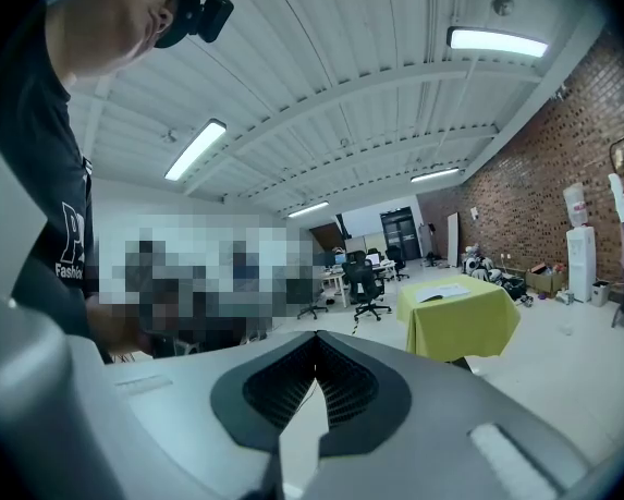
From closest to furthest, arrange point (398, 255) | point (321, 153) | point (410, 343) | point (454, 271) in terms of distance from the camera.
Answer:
1. point (410, 343)
2. point (321, 153)
3. point (454, 271)
4. point (398, 255)

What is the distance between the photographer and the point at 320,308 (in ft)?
11.211

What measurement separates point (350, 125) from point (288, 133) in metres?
0.898

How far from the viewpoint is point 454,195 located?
4150 millimetres

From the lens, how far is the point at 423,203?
18.802 ft

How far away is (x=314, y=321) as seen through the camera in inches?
115.06

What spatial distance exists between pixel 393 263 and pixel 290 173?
9.126 ft

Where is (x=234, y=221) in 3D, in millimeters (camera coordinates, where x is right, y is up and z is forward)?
(-1707, 627, 3459)

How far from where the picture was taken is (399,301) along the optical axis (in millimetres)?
1346

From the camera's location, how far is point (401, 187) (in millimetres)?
4234

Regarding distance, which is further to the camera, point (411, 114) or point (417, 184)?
point (417, 184)

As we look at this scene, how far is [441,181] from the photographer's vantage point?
12.439 feet

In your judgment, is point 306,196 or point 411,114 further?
point 306,196

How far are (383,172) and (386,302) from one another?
9.996 ft

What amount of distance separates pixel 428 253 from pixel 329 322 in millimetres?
5350

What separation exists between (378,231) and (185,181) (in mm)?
5523

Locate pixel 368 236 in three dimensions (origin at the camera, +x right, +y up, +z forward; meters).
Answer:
(2.048, 0.479, 5.780)

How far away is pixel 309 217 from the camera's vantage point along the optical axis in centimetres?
511.4

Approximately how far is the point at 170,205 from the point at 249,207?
5.989 ft

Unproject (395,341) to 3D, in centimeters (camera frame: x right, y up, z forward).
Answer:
(98.5, -108.3, 166.9)

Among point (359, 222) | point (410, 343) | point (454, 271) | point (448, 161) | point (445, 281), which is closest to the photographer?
point (410, 343)

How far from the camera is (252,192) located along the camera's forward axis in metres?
3.611
